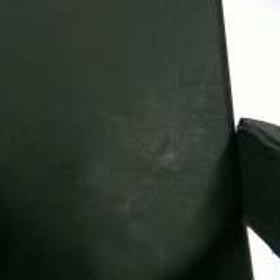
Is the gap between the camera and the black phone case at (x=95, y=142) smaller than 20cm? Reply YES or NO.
YES

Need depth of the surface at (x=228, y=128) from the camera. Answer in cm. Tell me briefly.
Roughly 9.4cm from the viewpoint.

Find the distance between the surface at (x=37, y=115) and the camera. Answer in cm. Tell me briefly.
8.6cm, roughly.

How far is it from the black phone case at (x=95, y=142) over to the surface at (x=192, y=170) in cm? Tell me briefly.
Around 2.6cm.

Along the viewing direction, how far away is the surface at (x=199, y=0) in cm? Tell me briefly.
Estimated at 10.0cm.

